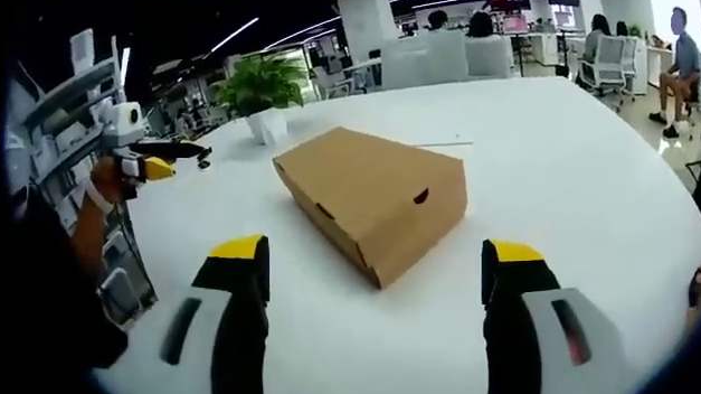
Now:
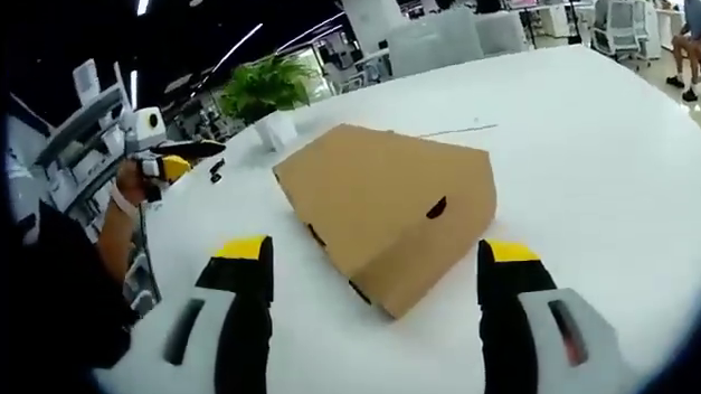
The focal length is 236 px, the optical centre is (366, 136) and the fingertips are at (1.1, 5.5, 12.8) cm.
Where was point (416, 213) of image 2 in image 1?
[405, 197]
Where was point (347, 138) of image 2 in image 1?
[344, 139]
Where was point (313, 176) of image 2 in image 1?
[316, 167]
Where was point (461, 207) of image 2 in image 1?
[438, 199]
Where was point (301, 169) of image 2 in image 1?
[304, 160]
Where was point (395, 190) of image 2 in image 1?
[388, 182]
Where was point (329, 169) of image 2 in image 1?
[331, 163]
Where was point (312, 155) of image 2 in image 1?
[313, 149]
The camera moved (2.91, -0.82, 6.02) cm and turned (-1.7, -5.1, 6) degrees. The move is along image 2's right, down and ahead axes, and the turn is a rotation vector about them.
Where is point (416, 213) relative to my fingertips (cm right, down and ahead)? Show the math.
Match in image 1: (405, 197)
Lens distortion: small
With the camera's turn undone = (405, 197) rotated by (1.7, 5.1, -6) degrees = (433, 185)
Parallax in y = 185 - 213 = -28 px
Pixels from centre = 185 - 136 = 49 px
Depth = (focal length * move down - pixels from centre * move ahead) / parallax = (236 * (-0.82) - 49 * 6.02) / (-28) = (-193.52 - 294.98) / (-28) = -488.5 / (-28) = 17.4 cm
Right of the camera ~ 3.9 cm
Down from the camera ~ 6.0 cm
From the fingertips = (right, down, depth) - fingertips = (3.9, 6.0, 17.4) - (1.1, 5.5, 12.8) = (2.8, 0.5, 4.6) cm
Between the fingers? no
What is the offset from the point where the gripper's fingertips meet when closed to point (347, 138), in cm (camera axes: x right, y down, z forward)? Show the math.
Match in image 1: (344, 139)
Lens distortion: small
With the camera's turn undone = (344, 139) rotated by (1.7, 5.1, -6) degrees = (365, 133)
Parallax in x = 365 - 347 = 18 px
Pixels from centre = 365 - 366 = -1 px
Depth = (focal length * move right - pixels from centre * move ahead) / parallax = (236 * 2.91 - (-1) * 6.02) / 18 = (686.76 - (-6.02)) / 18 = 692.78 / 18 = 38.5 cm
Right of the camera = (x - centre x) * depth / focal length = (347 - 366) * 38.5 / 236 = -3.1 cm
Down from the camera = (y - centre y) * depth / focal length = (138 - 136) * 38.5 / 236 = 0.3 cm
From the fingertips = (right, down, depth) - fingertips = (-3.1, 0.3, 38.5) - (1.1, 5.5, 12.8) = (-4.2, -5.2, 25.7) cm
Between the fingers? no
